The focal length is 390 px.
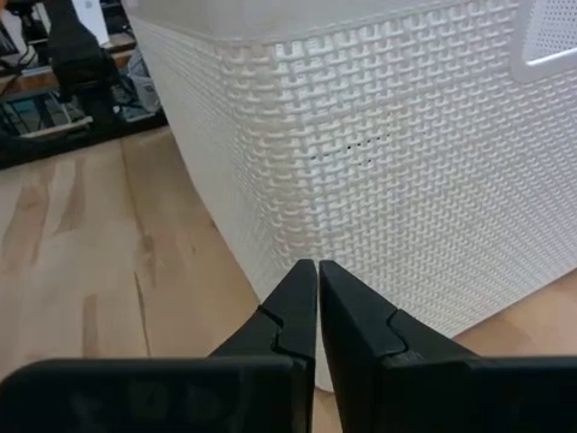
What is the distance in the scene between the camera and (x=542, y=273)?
23.6cm

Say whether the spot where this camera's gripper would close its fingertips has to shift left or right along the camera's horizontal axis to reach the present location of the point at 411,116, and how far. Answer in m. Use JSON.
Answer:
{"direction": "right", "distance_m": 0.031}

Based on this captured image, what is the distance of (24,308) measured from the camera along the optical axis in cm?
32.4

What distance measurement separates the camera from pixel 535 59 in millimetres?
144

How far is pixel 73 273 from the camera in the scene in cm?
35.6

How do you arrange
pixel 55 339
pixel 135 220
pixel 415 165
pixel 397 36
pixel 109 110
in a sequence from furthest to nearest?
1. pixel 109 110
2. pixel 135 220
3. pixel 55 339
4. pixel 415 165
5. pixel 397 36

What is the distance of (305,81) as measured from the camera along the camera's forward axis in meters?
0.109

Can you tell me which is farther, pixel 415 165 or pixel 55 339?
pixel 55 339

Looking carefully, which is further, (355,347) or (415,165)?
(415,165)

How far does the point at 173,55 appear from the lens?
20.7 cm

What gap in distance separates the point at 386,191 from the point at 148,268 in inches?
10.46

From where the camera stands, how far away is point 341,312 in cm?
7.9

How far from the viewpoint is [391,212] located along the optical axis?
5.83 inches

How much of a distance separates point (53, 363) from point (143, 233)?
1.260 feet

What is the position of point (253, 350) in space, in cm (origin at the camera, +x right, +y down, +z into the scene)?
(-0.5, 2.1, 6.0)

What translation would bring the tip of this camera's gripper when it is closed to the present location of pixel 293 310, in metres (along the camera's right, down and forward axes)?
(-0.009, -0.001, -0.035)

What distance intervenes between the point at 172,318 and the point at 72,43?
0.494 metres

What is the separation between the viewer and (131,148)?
0.605 metres

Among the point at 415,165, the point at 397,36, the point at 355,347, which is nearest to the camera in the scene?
the point at 355,347

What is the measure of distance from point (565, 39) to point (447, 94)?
64 mm

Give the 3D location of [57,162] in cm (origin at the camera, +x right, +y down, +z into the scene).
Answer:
(-35.8, -8.3, 60.0)

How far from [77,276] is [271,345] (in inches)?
13.69

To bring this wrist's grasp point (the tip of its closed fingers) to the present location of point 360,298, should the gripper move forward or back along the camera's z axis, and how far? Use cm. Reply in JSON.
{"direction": "back", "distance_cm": 2.9}

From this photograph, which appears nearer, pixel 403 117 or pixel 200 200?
pixel 403 117

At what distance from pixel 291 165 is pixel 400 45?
0.048 meters

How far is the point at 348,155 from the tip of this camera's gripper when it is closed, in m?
0.043

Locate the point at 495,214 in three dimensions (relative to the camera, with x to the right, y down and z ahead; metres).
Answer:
(0.095, -0.001, 0.179)
